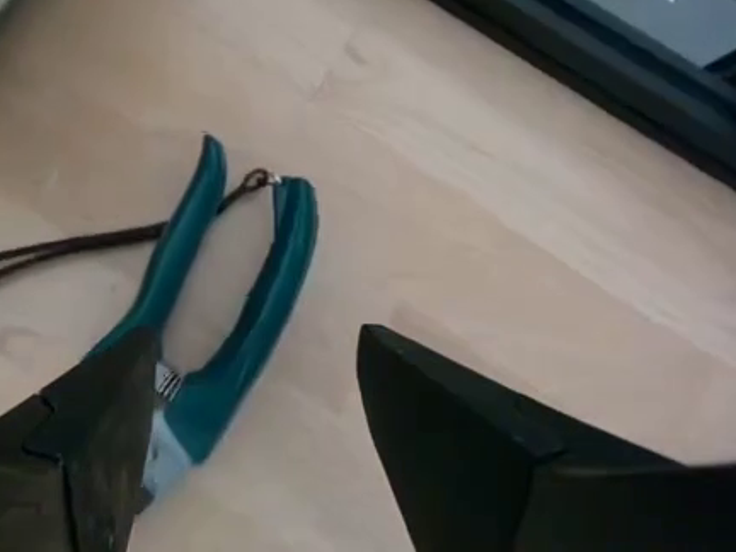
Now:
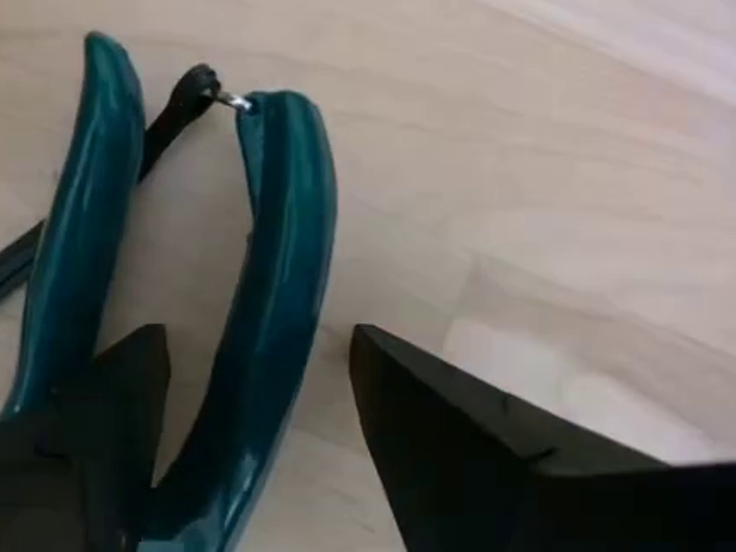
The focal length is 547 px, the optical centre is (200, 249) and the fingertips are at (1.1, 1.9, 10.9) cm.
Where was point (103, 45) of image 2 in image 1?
[213, 141]
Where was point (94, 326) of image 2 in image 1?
[181, 281]
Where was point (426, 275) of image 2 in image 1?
[369, 306]
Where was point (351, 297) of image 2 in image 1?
[322, 308]
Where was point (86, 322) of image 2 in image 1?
[179, 275]
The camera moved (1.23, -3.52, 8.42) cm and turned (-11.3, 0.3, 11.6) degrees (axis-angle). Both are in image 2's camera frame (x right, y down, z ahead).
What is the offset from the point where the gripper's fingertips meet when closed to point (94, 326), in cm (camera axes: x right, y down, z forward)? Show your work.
Match in image 1: (181, 281)
Lens distortion: small
Without the rotation = (181, 281) rotated by (11.3, -0.3, -11.6) degrees = (174, 177)
Shift in y = 177 - 326 = -149 px
Pixels from centre = 177 - 249 = -72 px
Depth = (focal length × move down - pixels from centre × move ahead) / shift = (547 × (-3.52) - (-72) × 8.42) / (-149) = (-1925.44 - (-606.24)) / (-149) = -1319.2 / (-149) = 8.9 cm
Right of the camera = (x - centre x) × depth / focal length = (94 - 200) × 8.9 / 547 = -1.7 cm
Down from the camera = (y - centre y) × depth / focal length = (326 - 249) × 8.9 / 547 = 1.3 cm
From the fingertips = (right, down, depth) - fingertips = (-1.7, 1.3, 8.9) - (1.1, 1.9, 10.9) = (-2.8, -0.6, -2.0) cm
Between the fingers? maybe
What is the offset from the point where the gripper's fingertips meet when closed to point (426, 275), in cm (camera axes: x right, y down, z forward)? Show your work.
Match in image 1: (369, 306)
Lens distortion: small
Without the rotation = (369, 306) rotated by (11.3, -0.3, -11.6) degrees = (364, 163)
Shift in y = 163 - 275 = -112 px
Pixels from centre = 163 - 249 = -86 px
Depth = (focal length × move down - pixels from centre × move ahead) / shift = (547 × (-3.52) - (-86) × 8.42) / (-112) = (-1925.44 - (-724.12)) / (-112) = -1201.32 / (-112) = 10.7 cm
Right of the camera = (x - centre x) × depth / focal length = (426 - 200) × 10.7 / 547 = 4.4 cm
Down from the camera = (y - centre y) × depth / focal length = (275 - 249) × 10.7 / 547 = 0.5 cm
From the fingertips = (right, down, depth) - fingertips = (4.4, 0.5, 10.7) - (1.1, 1.9, 10.9) = (3.3, -1.4, -0.2) cm
Between the fingers? maybe
